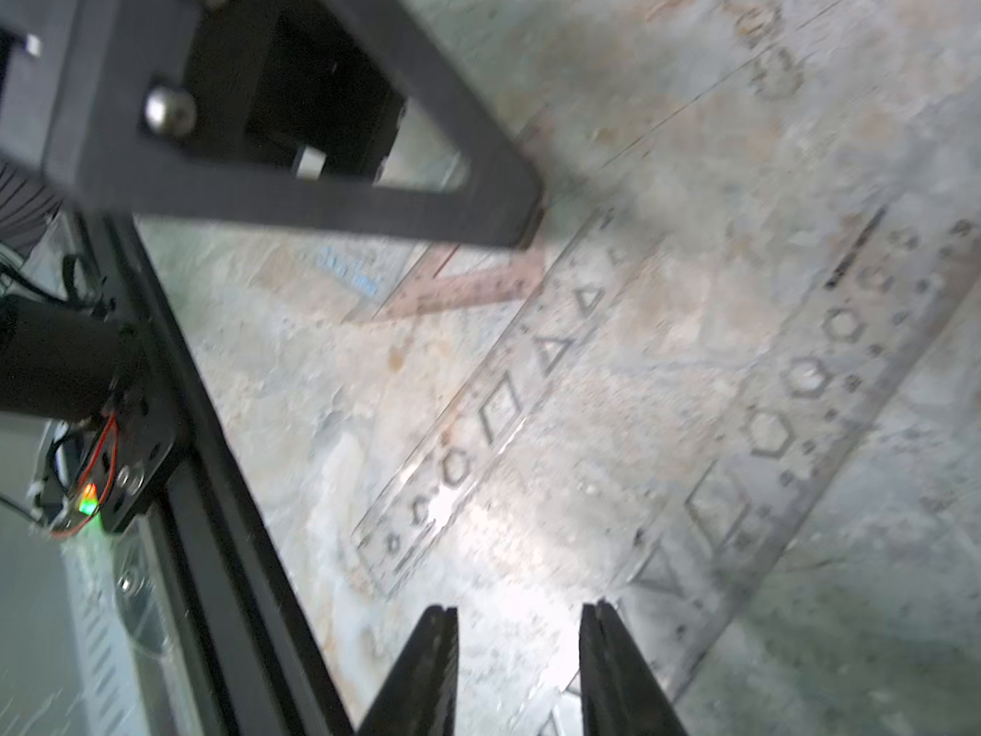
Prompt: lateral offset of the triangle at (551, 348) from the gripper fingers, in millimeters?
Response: 14 millimetres right.

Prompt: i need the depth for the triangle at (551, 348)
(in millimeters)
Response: 169 millimetres.

